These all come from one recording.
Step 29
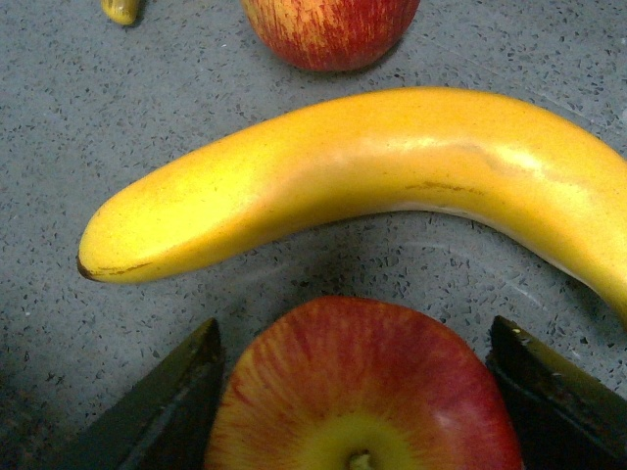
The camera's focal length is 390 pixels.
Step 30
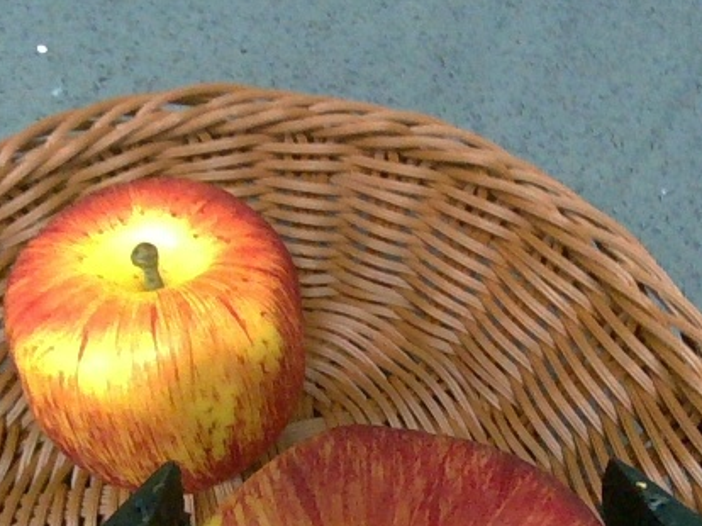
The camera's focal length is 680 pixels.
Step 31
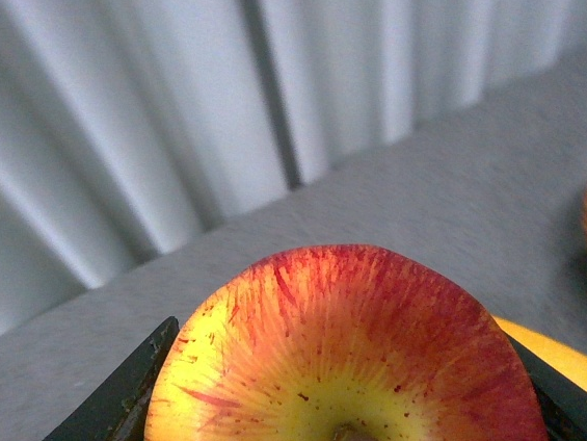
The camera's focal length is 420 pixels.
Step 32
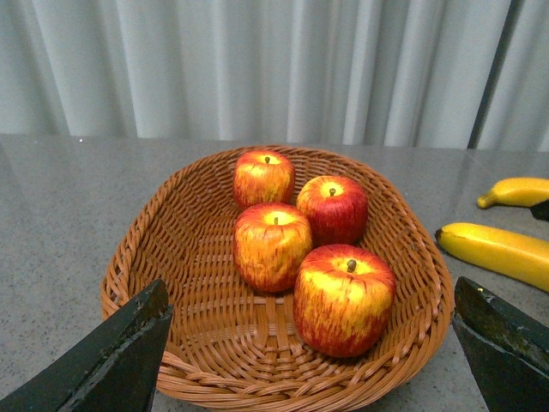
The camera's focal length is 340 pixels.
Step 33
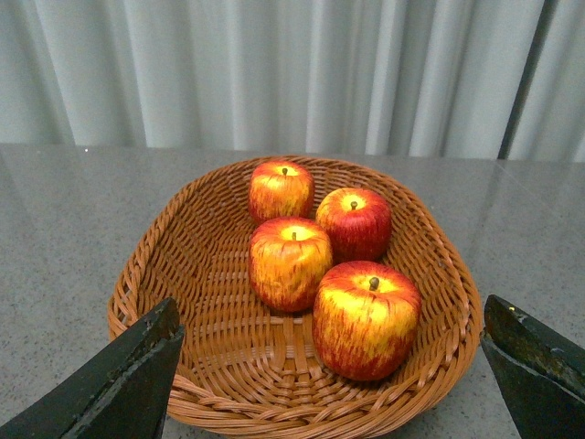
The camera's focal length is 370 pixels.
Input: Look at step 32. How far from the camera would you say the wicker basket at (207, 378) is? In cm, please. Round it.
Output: 17 cm.
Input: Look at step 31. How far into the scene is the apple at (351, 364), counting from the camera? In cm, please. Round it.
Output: It's roughly 7 cm from the lens.
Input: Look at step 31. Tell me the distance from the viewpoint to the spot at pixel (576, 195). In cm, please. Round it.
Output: Around 37 cm.
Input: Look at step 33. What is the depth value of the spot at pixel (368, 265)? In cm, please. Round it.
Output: Depth: 24 cm.
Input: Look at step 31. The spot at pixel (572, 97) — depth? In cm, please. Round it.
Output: 47 cm from the camera.
